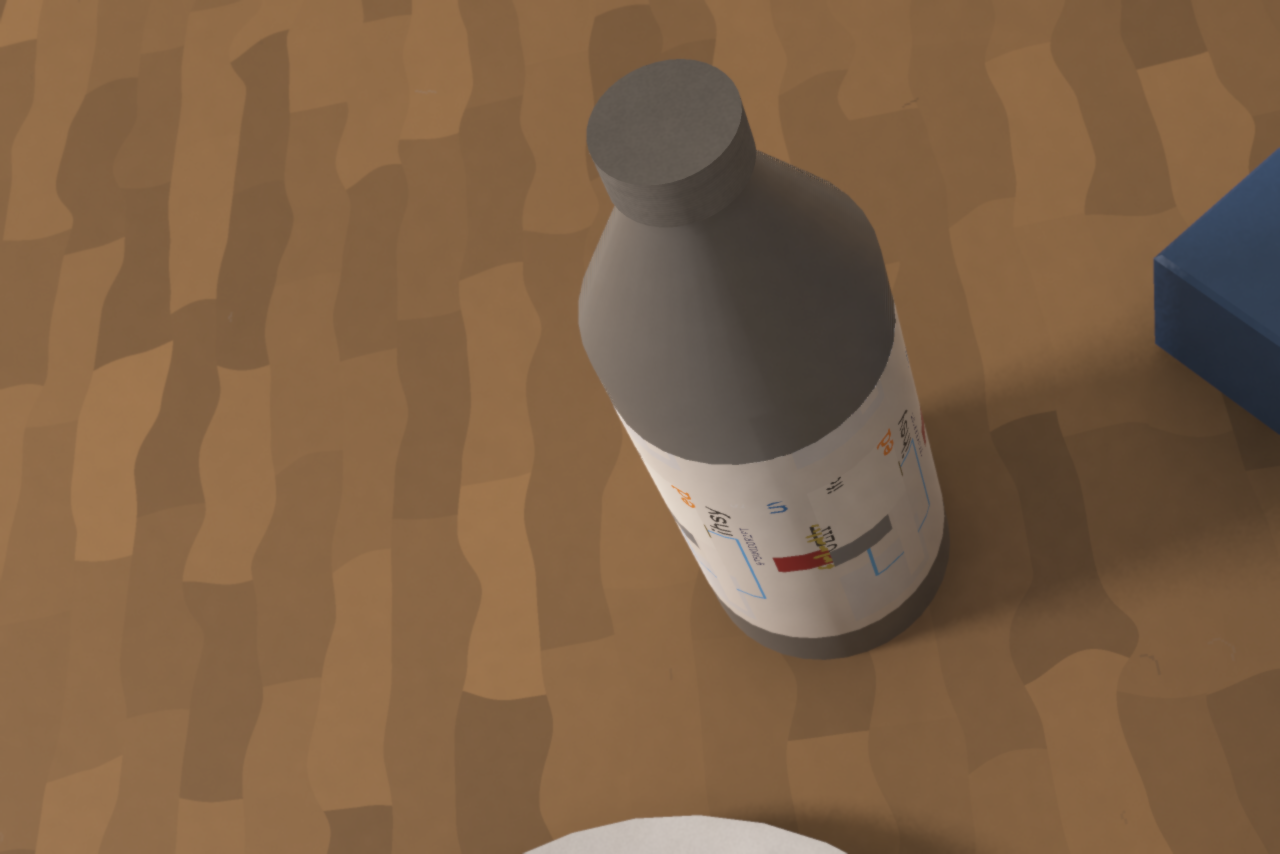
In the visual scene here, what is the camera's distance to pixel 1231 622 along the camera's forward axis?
431mm

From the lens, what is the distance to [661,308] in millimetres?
340

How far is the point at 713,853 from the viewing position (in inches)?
16.60

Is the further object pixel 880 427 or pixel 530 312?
pixel 530 312

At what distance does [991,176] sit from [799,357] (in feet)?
0.655

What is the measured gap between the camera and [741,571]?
16.34 inches

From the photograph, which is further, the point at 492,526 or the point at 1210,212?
the point at 492,526

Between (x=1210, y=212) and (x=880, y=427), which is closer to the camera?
(x=880, y=427)

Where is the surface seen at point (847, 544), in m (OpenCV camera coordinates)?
(0.049, 0.028, 0.402)

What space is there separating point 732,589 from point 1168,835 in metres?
0.119

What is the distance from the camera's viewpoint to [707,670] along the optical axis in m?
0.462

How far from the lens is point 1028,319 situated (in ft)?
1.608

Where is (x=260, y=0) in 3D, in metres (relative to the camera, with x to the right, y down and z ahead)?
(-0.143, -0.161, 0.647)

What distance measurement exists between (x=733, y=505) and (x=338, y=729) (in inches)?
6.33

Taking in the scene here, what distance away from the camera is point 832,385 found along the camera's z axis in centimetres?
35.1

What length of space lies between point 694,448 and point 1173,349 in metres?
0.172

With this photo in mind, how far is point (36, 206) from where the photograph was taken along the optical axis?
2.043ft

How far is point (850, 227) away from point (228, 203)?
30.9 centimetres

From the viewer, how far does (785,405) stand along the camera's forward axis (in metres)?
0.347

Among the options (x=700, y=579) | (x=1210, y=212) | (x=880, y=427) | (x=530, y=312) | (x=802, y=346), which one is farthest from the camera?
(x=530, y=312)

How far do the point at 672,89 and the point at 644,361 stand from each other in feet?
0.186

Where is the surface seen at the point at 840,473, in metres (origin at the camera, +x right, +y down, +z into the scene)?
(0.044, 0.010, 0.377)

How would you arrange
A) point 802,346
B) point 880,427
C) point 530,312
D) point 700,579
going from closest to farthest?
point 802,346 < point 880,427 < point 700,579 < point 530,312
